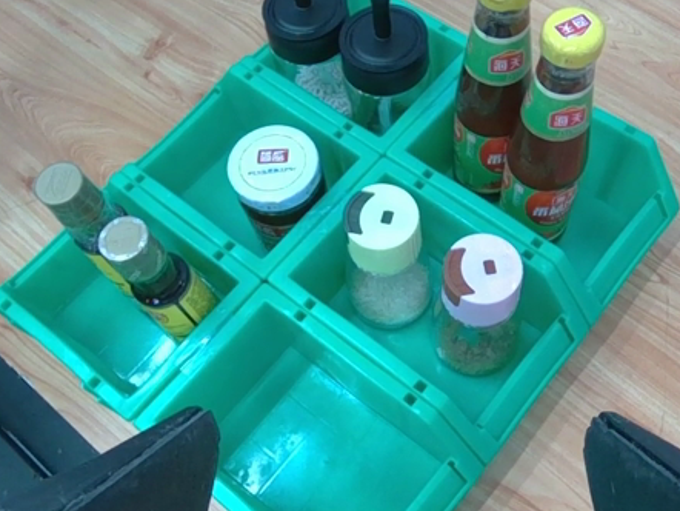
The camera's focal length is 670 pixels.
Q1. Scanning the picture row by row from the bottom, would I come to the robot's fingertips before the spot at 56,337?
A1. Yes

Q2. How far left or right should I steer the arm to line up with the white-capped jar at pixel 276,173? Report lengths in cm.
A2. Left: 8.3 centimeters

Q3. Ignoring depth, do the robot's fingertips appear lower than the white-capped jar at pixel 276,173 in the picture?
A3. Yes

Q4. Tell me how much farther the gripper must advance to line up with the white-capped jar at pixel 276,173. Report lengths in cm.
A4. Approximately 28.3 centimeters

